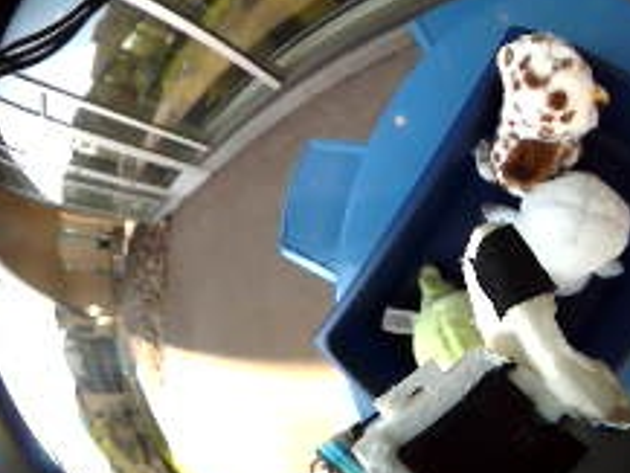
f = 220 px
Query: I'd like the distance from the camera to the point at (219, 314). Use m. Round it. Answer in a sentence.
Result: The camera sees the point at (219, 314) at a depth of 2.1m.
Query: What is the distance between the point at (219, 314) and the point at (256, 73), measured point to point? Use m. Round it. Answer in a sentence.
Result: Taking depth into account, the point at (219, 314) and the point at (256, 73) are 2.1m apart.
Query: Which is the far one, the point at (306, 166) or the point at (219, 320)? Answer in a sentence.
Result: Ranking the point at (306, 166) and the point at (219, 320) by depth, the farther comes out as the point at (219, 320).
